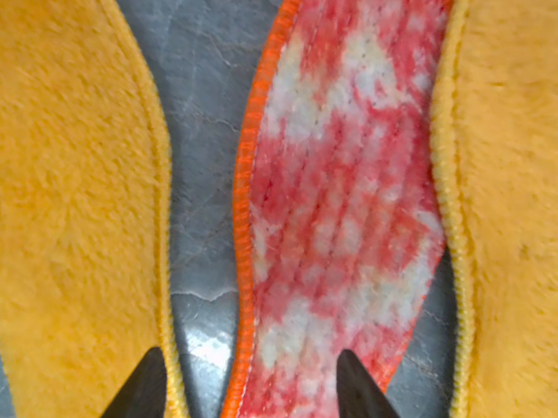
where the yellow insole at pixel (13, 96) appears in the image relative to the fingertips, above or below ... above
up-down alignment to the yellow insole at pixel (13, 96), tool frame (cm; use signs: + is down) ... -6.3
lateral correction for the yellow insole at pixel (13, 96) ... left
